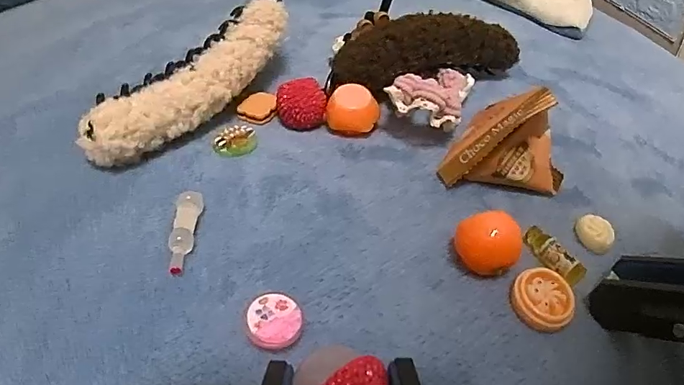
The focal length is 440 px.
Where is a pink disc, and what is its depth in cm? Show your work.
Location: (274, 320)
Edge pixels: (246, 322), (302, 322)
Apparent span = 302 − 246 = 56 px
Physical span ≈ 1.7 cm
Depth = focal length × physical span / apparent span = 440 × 1.7 / 56 = 13.4 cm
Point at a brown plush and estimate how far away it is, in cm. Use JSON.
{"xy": [422, 44], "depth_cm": 20.9}
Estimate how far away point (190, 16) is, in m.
0.292
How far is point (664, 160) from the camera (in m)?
0.219
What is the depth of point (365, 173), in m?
0.186
